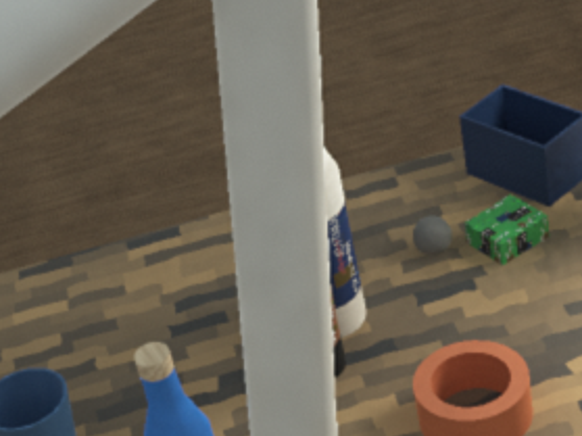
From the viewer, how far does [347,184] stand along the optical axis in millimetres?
1779

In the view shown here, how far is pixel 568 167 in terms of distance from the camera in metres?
1.67

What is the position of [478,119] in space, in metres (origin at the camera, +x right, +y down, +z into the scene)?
(0.215, -0.112, 1.728)

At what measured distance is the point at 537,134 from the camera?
68.46 inches

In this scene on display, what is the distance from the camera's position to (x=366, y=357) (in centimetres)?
152.8

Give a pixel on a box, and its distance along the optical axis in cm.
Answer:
(507,230), 160.5 cm

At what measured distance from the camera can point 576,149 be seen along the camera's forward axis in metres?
1.67

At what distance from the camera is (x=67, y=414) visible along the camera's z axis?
1.43 meters

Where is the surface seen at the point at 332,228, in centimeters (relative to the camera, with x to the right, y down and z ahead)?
(4.1, 1.1, 148.3)

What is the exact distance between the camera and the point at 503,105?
5.750 feet

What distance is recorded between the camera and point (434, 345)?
152.5 cm
